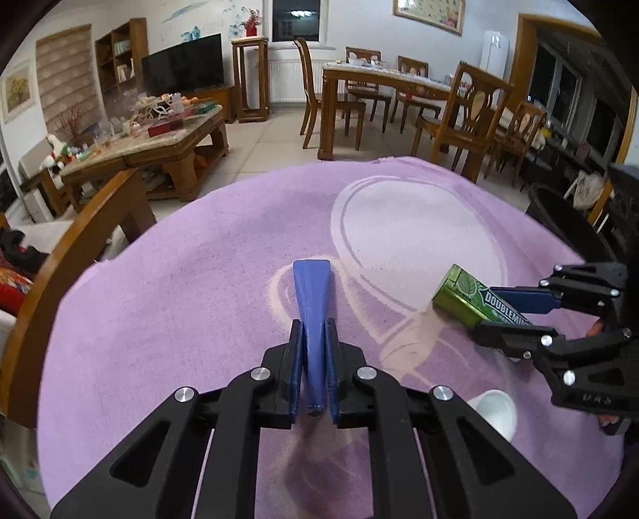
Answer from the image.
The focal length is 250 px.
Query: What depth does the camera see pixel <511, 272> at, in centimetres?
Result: around 17.6 cm
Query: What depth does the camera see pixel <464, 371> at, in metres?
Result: around 0.123 m
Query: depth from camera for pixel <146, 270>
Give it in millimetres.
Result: around 165 mm
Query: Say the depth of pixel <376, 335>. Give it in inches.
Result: around 5.6 in
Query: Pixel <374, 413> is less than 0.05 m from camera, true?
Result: no
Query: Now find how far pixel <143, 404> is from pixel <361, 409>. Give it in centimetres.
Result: around 12.4 cm
